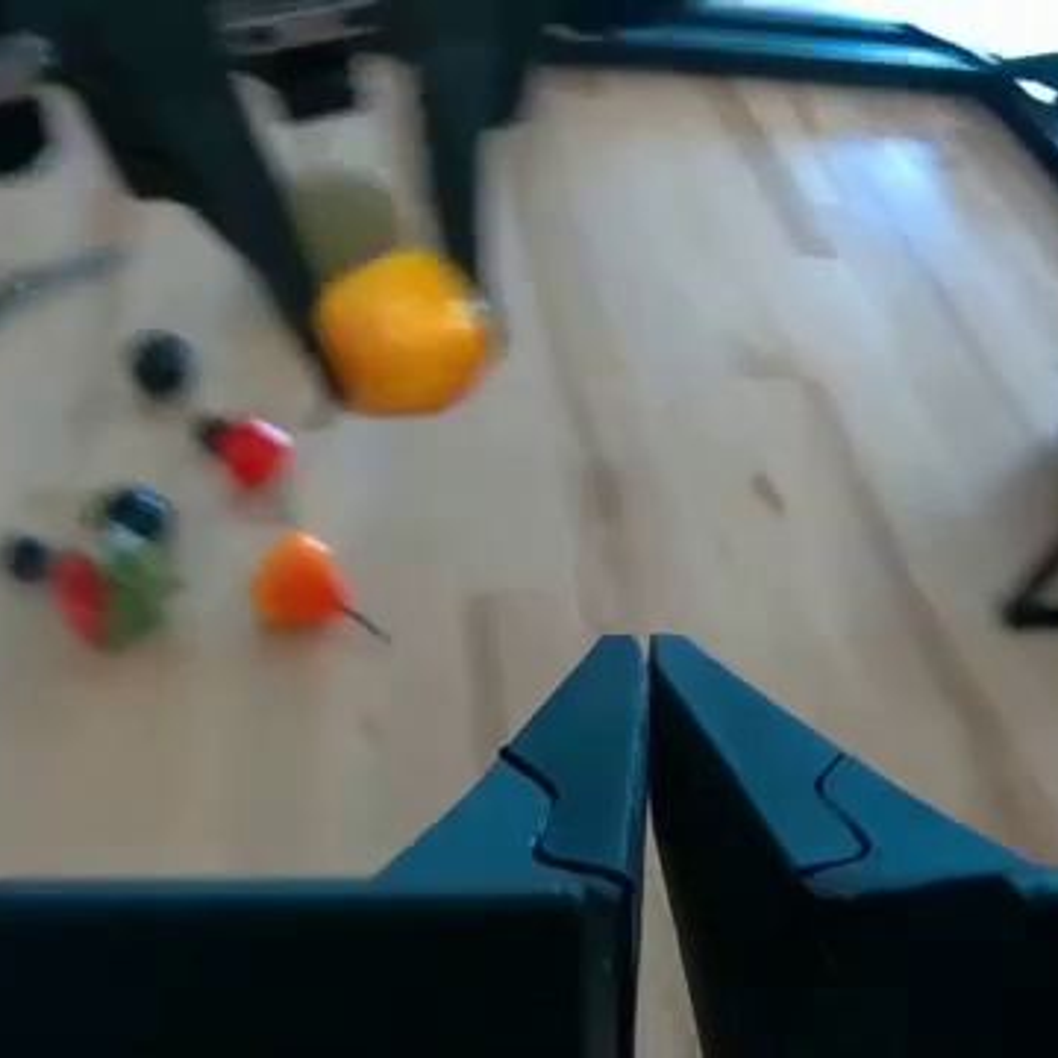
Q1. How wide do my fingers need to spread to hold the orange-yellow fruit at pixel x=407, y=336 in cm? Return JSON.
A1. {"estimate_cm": 2.8}

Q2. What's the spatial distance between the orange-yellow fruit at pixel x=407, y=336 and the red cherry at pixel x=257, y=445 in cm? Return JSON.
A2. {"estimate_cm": 19.7}

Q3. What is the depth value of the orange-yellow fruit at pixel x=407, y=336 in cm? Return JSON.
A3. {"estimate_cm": 16.3}

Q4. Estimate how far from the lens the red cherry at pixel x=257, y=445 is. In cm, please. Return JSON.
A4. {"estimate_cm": 34.1}

